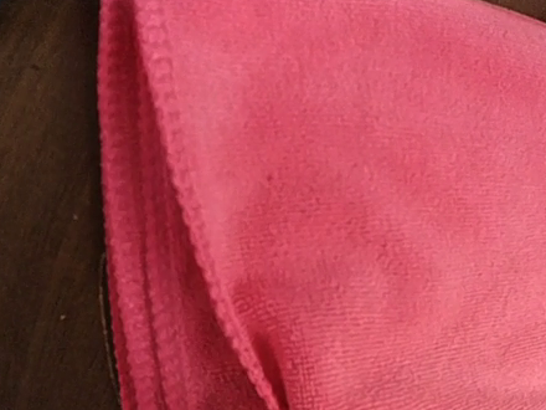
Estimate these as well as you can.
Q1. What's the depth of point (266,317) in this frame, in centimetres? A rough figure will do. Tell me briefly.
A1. The depth of point (266,317) is 9 cm.

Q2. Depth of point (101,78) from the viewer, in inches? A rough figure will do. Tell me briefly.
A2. Along the camera's viewing axis, point (101,78) is 4 in out.

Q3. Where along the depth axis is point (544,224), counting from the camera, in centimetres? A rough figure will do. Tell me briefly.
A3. From where the picture was taken, point (544,224) is about 11 cm away.

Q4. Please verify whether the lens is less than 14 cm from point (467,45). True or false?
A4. true

